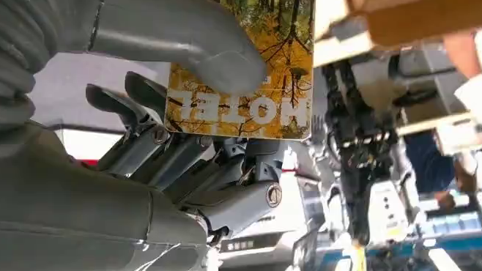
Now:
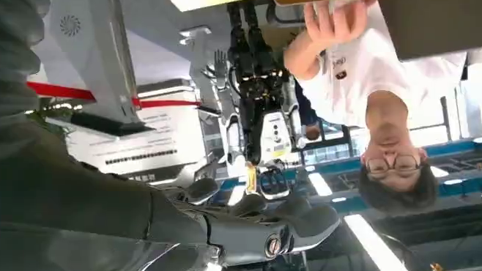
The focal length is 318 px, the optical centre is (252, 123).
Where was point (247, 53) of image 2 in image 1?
[346, 116]
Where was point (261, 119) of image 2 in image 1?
[367, 191]
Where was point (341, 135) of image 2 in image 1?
[468, 201]
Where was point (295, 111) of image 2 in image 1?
[409, 179]
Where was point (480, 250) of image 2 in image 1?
out of view
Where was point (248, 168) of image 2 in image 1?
[355, 248]
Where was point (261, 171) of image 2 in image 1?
[372, 254]
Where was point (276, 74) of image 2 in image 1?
[381, 137]
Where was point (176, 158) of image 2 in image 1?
[274, 225]
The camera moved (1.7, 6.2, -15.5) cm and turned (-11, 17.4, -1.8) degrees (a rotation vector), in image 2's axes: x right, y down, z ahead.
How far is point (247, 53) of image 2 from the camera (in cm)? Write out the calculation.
In image 1: (346, 116)
Lens distortion: small
Corrected for the turn = (346, 116) rotated by (11, -17.4, 1.8) degrees = (249, 56)
Parallax in y = 56 - 53 = 3 px, too small to triangulate
Estimated depth ≈ 232.4 cm
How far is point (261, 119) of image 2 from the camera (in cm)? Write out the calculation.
In image 1: (367, 191)
Lens distortion: small
Corrected for the turn = (367, 191) rotated by (11, -17.4, 1.8) degrees = (263, 128)
Parallax in y = 128 - 119 = 9 px, too small to triangulate
Estimated depth ≈ 230.3 cm
